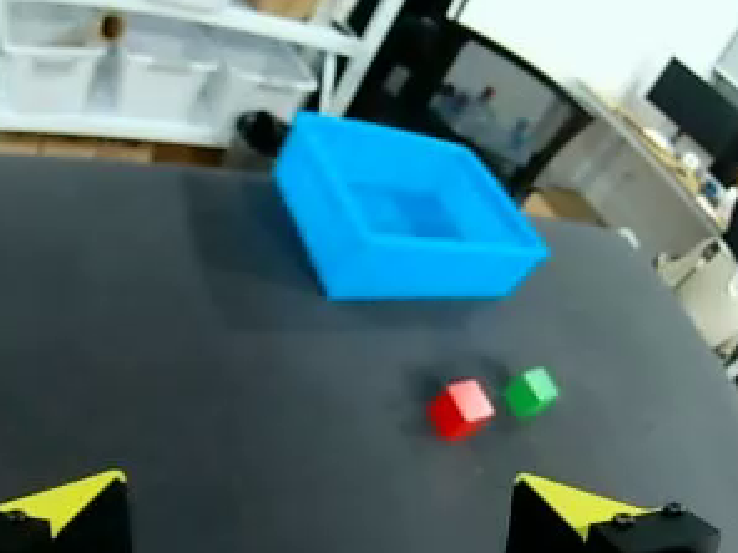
The spot at pixel (614, 369) closer than 0.2m to the lens? -> no
Based on this photo, what's the distance between the spot at pixel (213, 18) and the spot at pixel (382, 31)? -> 0.53m
Distance from the spot at pixel (51, 200) to the spot at pixel (709, 98)? -> 3.33m
Order the spot at pixel (382, 31) and the spot at pixel (51, 200) by distance to the camera: which is closest? -> the spot at pixel (51, 200)
I want to know how far the spot at pixel (467, 130) is from the camera. -> 1.34m
the depth at the spot at pixel (709, 98)? -> 2.54m
